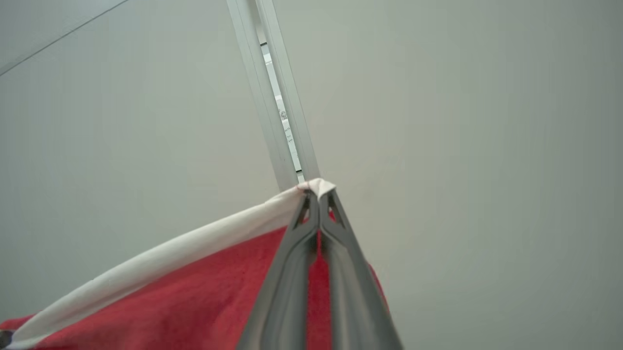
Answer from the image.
pixel column 512, row 279 camera distance	40.1 centimeters
depth reading for pixel column 368, row 137	42.0 centimeters
direct distance pixel column 512, row 279–pixel column 399, row 235	20.2 centimeters
pixel column 428, row 328 → pixel column 567, row 123 length	41.5 centimeters
